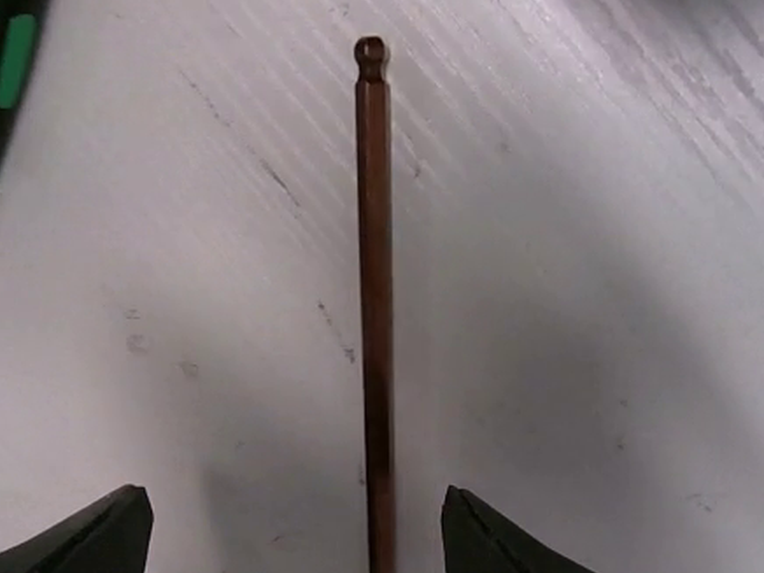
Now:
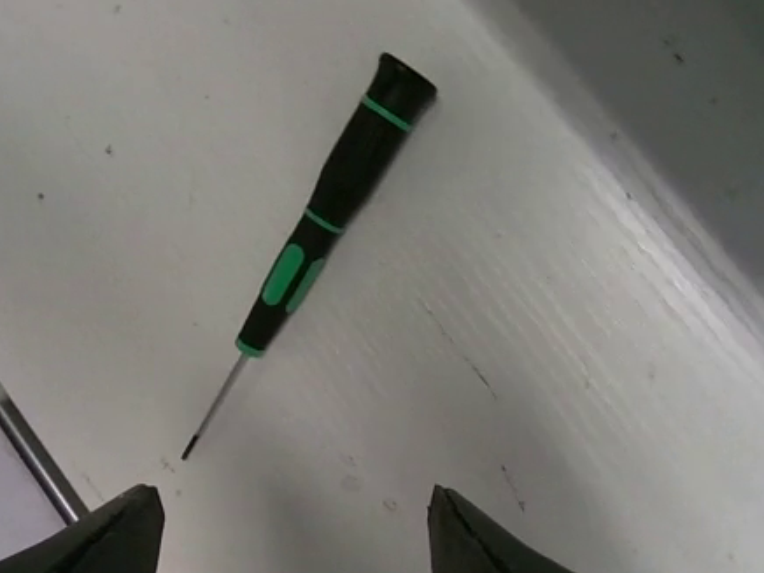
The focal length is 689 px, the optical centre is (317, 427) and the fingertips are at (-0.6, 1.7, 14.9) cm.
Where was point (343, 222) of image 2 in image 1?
out of view
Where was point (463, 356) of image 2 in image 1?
[246, 147]
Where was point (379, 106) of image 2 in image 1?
out of view
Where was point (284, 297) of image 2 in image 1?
out of view
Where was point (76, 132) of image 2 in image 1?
out of view
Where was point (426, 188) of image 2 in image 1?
out of view
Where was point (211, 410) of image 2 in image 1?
out of view
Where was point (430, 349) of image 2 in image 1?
[203, 143]
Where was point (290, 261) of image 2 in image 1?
out of view
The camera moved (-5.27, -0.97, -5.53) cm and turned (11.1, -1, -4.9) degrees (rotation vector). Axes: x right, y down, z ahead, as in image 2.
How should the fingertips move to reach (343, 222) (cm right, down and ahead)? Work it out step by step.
Same point in image 1: out of view, so can't triangulate
Estimated depth ≈ 20.7 cm
Right of the camera = (x − centre x) × depth ÷ focal length = (343 − 317) × 20.7 ÷ 689 = 0.8 cm
Down from the camera = (y − centre y) × depth ÷ focal length = (222 − 427) × 20.7 ÷ 689 = -6.2 cm
Offset = (right, down, depth) − fingertips = (0.8, -6.2, 20.7) − (-0.6, 1.7, 14.9) = (1.4, -7.9, 5.8) cm
Between the fingers? no
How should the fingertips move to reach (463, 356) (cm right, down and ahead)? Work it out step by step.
Same point in image 1: (246, 147)
Lens distortion: small
Corrected for the turn = (246, 147) rotated by (-11.1, 1, 4.9) degrees = (279, 289)
Disparity in x = 279 − 463 = -184 px
Pixels from centre = 279 − 317 = -38 px
Depth = (focal length × move right − pixels from centre × move ahead) ÷ disparity = (689 × (-5.27) − (-38) × (-5.53)) ÷ (-184) = (-3631.03 − 210.14) ÷ (-184) = -3841.17 ÷ (-184) = 20.9 cm
Right of the camera = (x − centre x) × depth ÷ focal length = (463 − 317) × 20.9 ÷ 689 = 4.4 cm
Down from the camera = (y − centre y) × depth ÷ focal length = (356 − 427) × 20.9 ÷ 689 = -2.2 cm
Offset = (right, down, depth) − fingertips = (4.4, -2.2, 20.9) − (-0.6, 1.7, 14.9) = (5.0, -3.9, 6.0) cm
Between the fingers? no
